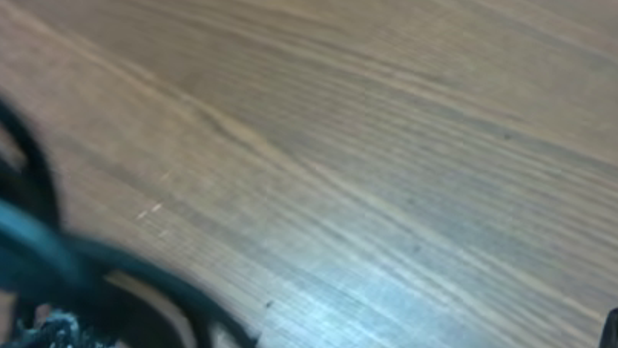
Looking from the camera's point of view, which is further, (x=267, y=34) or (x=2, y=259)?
(x=267, y=34)

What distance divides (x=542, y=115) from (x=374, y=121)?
138 mm

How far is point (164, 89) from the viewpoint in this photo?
0.40 metres

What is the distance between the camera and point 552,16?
1.402ft

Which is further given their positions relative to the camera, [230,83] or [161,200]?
[230,83]

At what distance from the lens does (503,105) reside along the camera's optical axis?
0.39 meters

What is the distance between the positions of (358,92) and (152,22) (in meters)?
0.18

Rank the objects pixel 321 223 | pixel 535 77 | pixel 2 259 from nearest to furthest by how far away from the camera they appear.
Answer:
pixel 2 259 < pixel 321 223 < pixel 535 77

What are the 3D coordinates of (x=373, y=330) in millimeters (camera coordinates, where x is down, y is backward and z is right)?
(101, -326, 43)

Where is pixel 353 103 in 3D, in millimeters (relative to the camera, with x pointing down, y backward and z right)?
(-56, -391, 36)

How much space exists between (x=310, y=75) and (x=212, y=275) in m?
0.17

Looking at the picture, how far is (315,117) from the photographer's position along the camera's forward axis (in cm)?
38.6

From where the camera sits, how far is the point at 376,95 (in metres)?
0.39

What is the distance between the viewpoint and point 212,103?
15.37 inches

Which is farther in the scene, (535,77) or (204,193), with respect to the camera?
(535,77)

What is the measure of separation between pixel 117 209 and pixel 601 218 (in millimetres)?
350

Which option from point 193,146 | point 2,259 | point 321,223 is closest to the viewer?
point 2,259

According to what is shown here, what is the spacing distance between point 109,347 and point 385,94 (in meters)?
0.33

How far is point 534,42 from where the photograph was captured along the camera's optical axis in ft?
1.36

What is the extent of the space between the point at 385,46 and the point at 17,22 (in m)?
0.30

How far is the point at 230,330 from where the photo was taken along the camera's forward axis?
32.7 centimetres

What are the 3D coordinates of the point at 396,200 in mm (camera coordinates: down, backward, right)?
(19, -360, 64)

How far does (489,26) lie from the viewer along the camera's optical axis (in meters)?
0.42
